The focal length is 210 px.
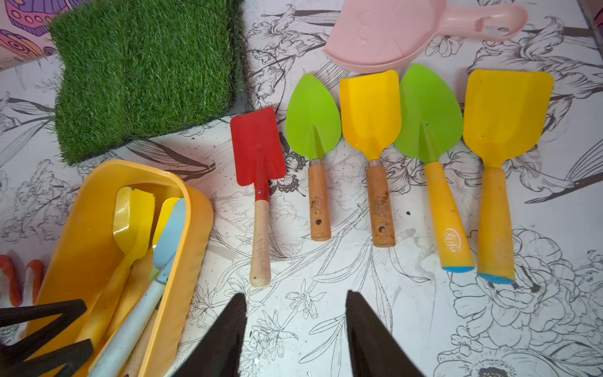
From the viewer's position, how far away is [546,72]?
0.235 metres

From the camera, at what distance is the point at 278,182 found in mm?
275

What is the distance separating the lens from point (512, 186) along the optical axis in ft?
0.726

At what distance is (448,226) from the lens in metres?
0.198

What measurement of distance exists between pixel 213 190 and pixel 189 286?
11.4cm

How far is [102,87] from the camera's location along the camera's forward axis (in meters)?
0.344

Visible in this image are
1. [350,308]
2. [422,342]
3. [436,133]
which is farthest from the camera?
[436,133]

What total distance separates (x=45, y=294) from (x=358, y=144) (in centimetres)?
39.1

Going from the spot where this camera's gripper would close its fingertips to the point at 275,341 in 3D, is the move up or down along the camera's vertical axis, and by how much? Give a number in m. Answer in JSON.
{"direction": "down", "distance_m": 0.115}

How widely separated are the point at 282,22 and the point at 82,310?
0.426 meters

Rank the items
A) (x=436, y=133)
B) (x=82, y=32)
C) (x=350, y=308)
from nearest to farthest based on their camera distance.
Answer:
(x=350, y=308) → (x=436, y=133) → (x=82, y=32)

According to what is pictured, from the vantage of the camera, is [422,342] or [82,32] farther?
[82,32]

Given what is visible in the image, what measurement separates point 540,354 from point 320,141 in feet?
0.924

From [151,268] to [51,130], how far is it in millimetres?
341

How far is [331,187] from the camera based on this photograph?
0.260 meters

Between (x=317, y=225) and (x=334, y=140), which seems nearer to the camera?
(x=317, y=225)

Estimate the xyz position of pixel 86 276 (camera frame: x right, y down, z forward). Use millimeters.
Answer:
(-270, 110, 272)

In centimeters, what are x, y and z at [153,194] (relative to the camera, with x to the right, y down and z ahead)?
(-19.1, 1.2, 28.3)

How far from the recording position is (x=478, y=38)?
0.254 meters

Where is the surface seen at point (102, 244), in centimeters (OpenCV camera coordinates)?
(-25.8, 7.5, 28.2)

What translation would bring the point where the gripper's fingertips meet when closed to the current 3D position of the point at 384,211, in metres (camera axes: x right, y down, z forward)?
(0.089, -0.025, 0.120)

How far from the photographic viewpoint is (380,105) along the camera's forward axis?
248mm

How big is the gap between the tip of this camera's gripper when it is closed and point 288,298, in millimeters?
167

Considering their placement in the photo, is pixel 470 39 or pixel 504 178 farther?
pixel 470 39

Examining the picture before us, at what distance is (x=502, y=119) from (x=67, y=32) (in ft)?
2.137

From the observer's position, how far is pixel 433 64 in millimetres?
262

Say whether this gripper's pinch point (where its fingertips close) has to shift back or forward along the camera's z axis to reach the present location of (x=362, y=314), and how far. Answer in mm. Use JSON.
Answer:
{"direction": "back", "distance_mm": 17}
